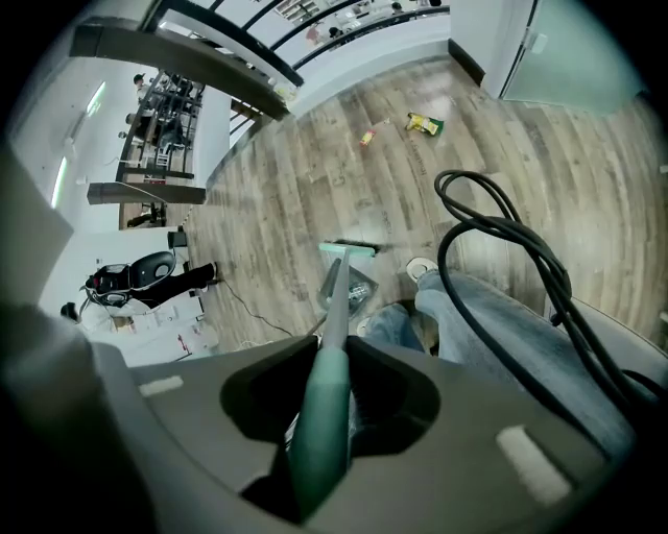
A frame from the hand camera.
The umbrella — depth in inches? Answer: not in this picture
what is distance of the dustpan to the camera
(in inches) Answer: 32.1
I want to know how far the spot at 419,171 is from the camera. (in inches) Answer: 23.3
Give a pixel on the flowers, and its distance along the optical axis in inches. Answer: no flowers in this image
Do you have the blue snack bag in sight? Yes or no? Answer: no
